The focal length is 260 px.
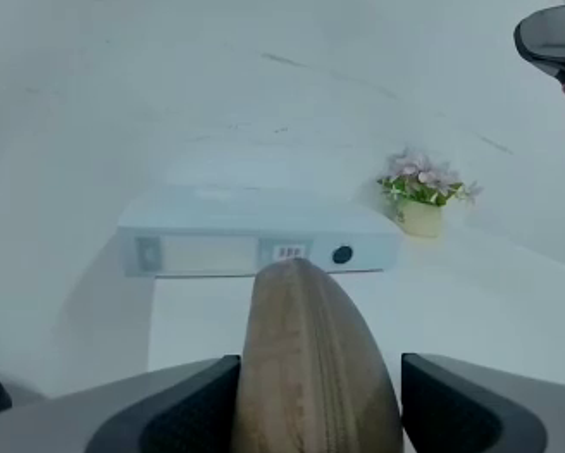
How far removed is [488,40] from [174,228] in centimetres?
100.1

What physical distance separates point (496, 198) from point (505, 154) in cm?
17.6

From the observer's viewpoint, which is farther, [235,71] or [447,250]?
[447,250]

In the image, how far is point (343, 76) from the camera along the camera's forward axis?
1.571 ft

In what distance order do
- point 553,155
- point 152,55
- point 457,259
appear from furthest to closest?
point 553,155 > point 457,259 > point 152,55

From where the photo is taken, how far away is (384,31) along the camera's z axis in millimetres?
473

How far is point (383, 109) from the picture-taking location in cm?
53.0

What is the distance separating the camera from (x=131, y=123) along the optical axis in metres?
0.39

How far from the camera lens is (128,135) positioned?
1.283 feet

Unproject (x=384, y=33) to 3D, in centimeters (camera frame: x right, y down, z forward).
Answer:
(21.2, -43.1, 47.3)

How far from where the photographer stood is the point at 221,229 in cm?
25.1

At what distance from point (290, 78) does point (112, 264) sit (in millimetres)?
466

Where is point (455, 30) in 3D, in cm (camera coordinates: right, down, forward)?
(45.4, -55.3, 52.5)

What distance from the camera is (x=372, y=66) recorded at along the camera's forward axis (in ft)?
1.61

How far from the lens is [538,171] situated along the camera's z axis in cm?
78.1

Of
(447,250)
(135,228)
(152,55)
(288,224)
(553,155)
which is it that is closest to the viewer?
(135,228)

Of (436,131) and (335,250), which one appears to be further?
(436,131)

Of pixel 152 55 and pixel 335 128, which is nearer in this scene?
pixel 152 55

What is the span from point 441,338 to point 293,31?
1.768 feet

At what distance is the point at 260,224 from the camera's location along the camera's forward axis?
270mm

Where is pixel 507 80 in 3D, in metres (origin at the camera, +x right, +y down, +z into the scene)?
(0.764, -0.532, 0.646)

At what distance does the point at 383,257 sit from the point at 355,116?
33.9cm

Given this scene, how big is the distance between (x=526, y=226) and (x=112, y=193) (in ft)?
4.45
